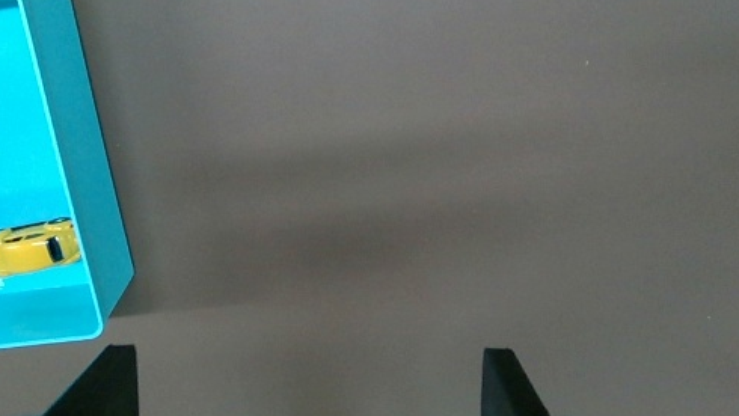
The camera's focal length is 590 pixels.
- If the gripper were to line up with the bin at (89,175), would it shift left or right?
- left
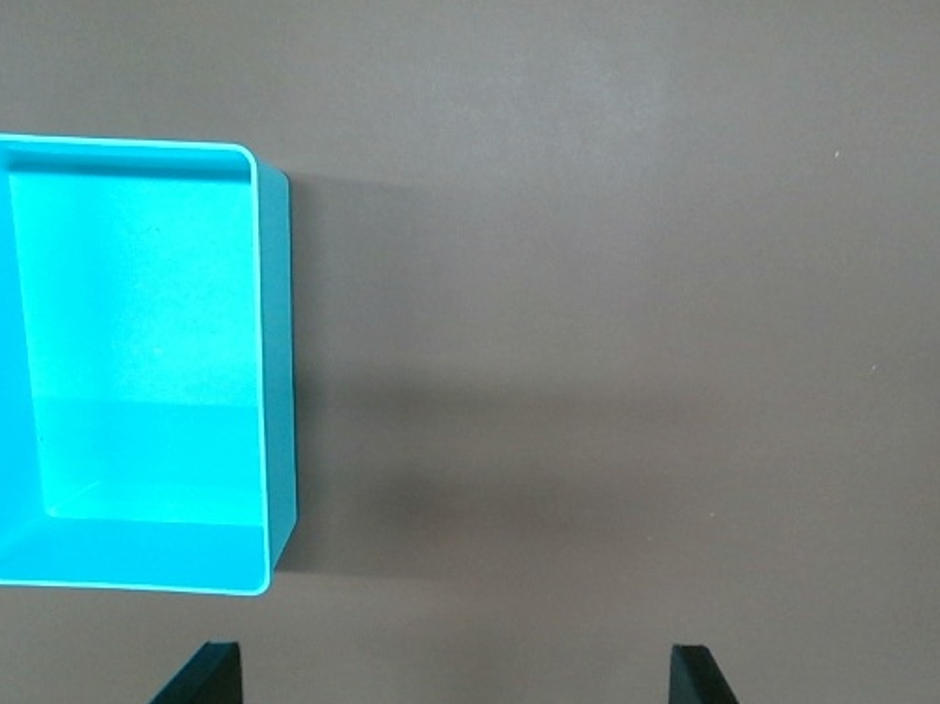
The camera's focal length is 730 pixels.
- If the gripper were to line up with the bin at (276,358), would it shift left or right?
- left
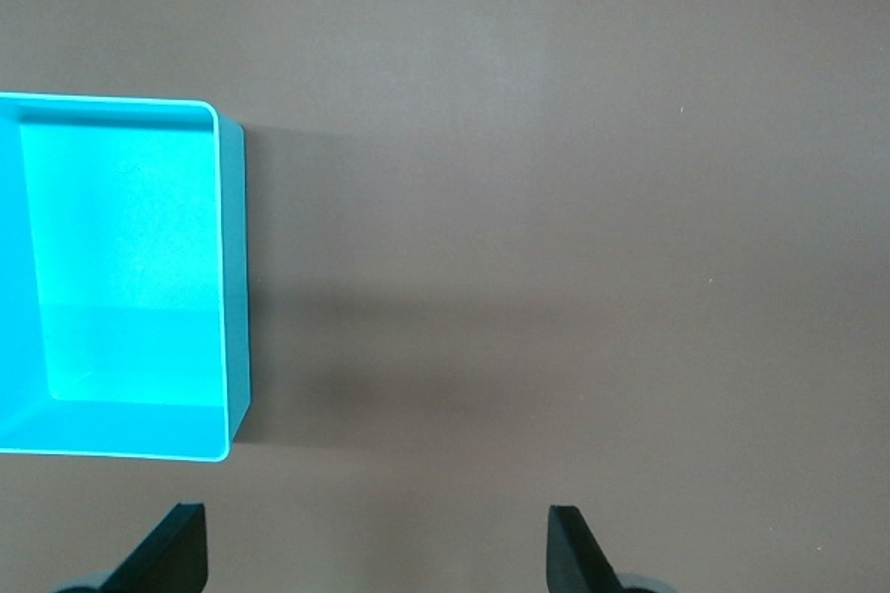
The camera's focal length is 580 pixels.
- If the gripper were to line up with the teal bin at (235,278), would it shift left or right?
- left
